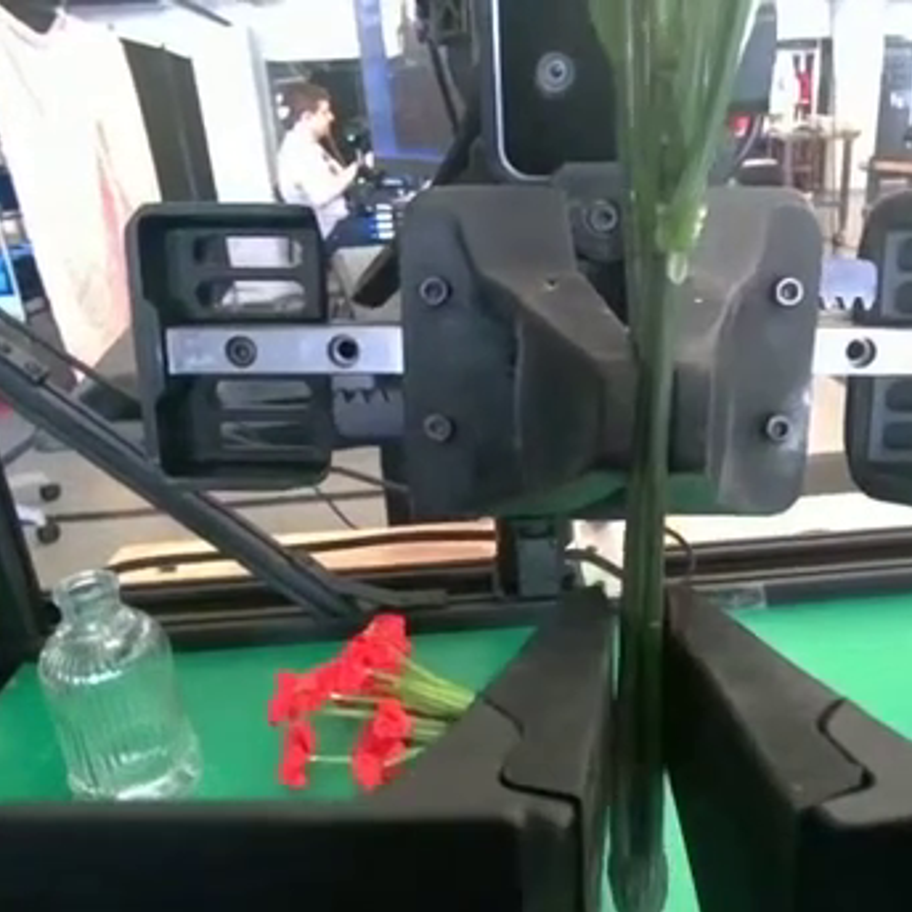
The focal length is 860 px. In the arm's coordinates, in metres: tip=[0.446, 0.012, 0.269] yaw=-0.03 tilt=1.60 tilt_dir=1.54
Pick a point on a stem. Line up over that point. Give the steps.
Stem: pixel (650, 319)
Going straight down, the gripper lands at: (640, 628)
Offset right in the picture ~ 0.003 m
Offset up in the picture ~ 0.008 m
Picture right, in the arm's axes = (cos(yaw), sin(yaw)) = (cos(-0.03), sin(-0.03)) = (1.000, -0.030)
Picture up, in the arm's axes = (-sin(yaw), cos(yaw)) = (0.030, 1.000)
Move = offset right * picture right + offset up * picture up = 0.003 * (1.000, -0.030) + 0.008 * (0.030, 1.000) = (0.003, 0.008) m
New position = tip + move = (0.446, 0.012) + (0.003, 0.008) = (0.449, 0.020) m
Distance to move = sqrt(0.003**2 + 0.008**2) = 0.009 m
Lined up already (within 0.02 m)? 0.009 < 0.02, so yes
